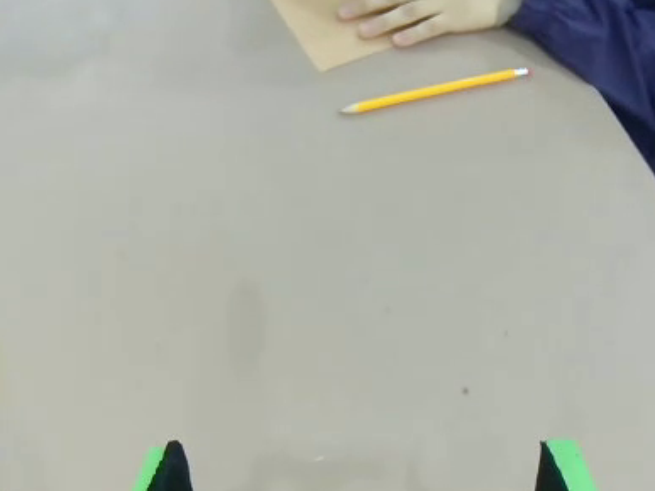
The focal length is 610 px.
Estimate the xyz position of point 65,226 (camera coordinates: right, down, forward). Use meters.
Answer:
(-0.204, -0.017, 0.449)

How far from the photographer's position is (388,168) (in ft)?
1.573

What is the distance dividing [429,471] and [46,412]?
0.271m

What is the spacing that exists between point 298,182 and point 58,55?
26.4 cm

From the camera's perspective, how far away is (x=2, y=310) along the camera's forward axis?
42.1cm

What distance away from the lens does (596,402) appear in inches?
16.29

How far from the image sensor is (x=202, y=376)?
1.347 feet

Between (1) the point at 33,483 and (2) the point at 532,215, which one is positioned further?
(2) the point at 532,215

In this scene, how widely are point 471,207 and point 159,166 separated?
0.246 m

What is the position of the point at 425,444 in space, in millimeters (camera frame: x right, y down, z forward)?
(66, 135, 399)

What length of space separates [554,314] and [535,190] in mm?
105

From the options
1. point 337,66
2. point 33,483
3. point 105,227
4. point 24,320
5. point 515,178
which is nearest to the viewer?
point 33,483

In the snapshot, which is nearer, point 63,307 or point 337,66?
point 63,307

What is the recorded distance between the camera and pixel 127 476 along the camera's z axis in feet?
1.251

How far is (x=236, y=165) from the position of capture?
47.4 centimetres

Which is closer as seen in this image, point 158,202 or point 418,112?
point 158,202

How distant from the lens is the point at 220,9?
0.539 meters

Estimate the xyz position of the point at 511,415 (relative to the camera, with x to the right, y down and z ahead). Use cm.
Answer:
(12.9, 12.0, 40.8)

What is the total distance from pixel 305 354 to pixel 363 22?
0.301 metres

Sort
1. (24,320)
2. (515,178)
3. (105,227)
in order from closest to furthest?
(24,320)
(105,227)
(515,178)

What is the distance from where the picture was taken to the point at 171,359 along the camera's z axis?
41.4 centimetres

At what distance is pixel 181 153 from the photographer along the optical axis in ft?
1.565

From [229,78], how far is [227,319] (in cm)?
21.0
